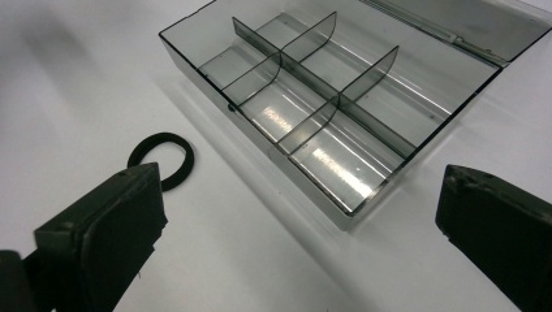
[INFO] the spot at (16,203)/the spot at (276,264) closer to camera: the spot at (276,264)
[INFO] closer to viewer the spot at (134,203) vs the spot at (378,147): the spot at (134,203)
[INFO] the spot at (378,147) ↔ the spot at (348,221) distance: 2.7 in
